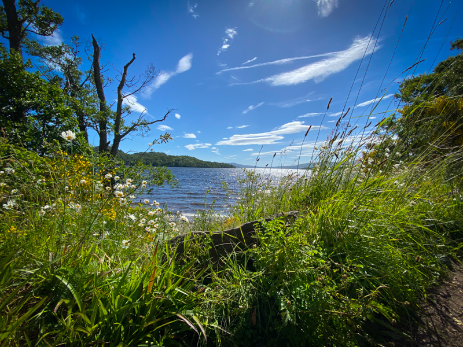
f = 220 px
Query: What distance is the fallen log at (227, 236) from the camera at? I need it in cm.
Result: Roughly 264.8cm from the viewpoint.
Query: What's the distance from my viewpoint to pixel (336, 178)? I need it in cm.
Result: I'd say 285.2cm.
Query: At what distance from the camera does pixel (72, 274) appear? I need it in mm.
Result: Its depth is about 1951mm.
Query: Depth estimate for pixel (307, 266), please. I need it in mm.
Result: It's roughly 2059mm from the lens.
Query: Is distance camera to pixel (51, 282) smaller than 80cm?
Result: No
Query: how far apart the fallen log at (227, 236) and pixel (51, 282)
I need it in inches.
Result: My estimate is 66.8in.
